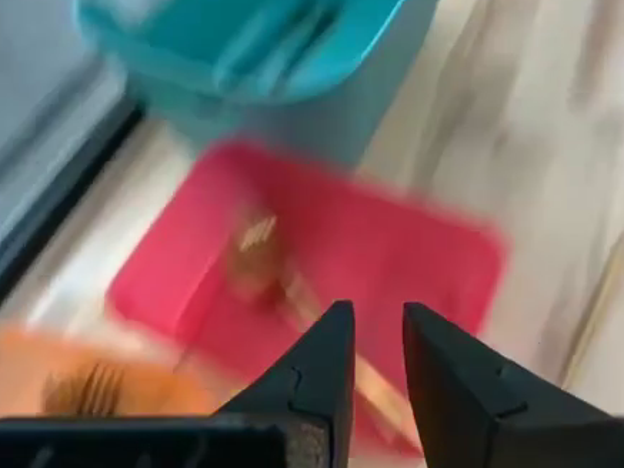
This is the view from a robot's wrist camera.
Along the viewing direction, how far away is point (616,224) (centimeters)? 30.5 cm
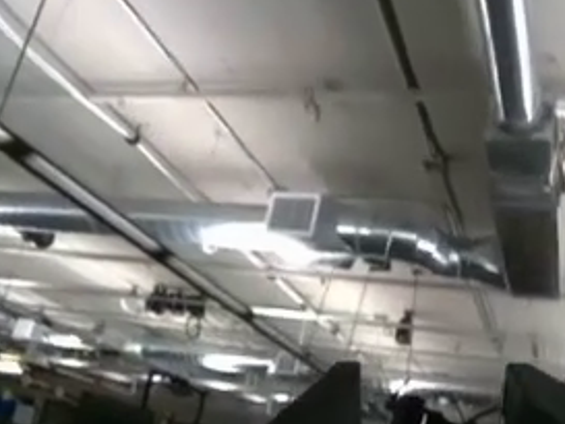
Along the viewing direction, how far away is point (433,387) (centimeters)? 530.7 cm
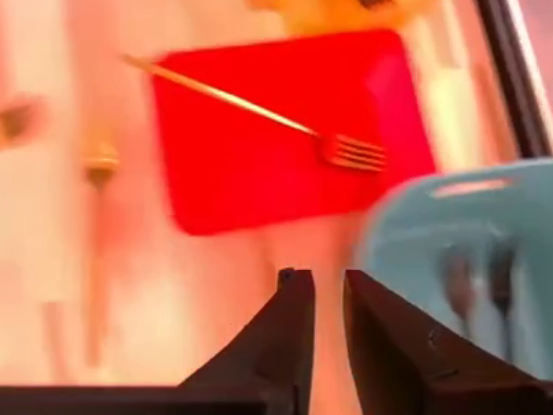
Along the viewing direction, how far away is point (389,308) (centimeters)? 8.3 cm
